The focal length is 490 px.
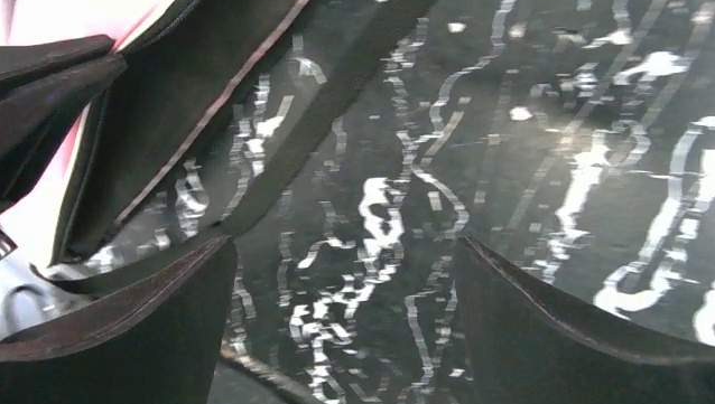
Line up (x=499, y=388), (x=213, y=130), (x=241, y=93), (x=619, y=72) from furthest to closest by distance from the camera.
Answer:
1. (x=213, y=130)
2. (x=241, y=93)
3. (x=619, y=72)
4. (x=499, y=388)

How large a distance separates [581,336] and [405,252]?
208mm

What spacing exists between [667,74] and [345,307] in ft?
0.74

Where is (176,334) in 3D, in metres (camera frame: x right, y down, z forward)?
(-0.038, 0.027, 0.101)

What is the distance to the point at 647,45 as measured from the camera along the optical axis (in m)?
0.18

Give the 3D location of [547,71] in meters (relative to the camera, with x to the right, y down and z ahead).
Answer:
(0.081, -0.056, 0.206)

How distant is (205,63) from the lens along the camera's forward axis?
0.29 m

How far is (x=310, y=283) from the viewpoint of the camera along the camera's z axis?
33.4cm

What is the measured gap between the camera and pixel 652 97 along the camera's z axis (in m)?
0.19

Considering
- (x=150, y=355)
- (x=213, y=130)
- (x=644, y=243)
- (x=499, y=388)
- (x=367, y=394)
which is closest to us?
(x=150, y=355)

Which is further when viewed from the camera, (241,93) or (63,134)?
(241,93)

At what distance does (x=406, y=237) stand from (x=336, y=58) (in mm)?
107

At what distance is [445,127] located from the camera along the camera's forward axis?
0.24 meters

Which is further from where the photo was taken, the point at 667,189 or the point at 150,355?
the point at 667,189

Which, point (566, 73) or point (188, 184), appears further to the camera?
point (188, 184)

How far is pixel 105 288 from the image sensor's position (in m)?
0.49

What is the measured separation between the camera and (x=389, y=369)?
0.33m

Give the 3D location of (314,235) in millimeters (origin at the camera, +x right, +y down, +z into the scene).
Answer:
(-28, 21, 314)

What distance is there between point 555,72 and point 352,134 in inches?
4.31

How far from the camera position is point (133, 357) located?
8.1 cm

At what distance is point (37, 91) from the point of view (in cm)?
17.6

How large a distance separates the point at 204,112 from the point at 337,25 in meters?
0.12

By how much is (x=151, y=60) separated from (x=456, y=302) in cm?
24.5
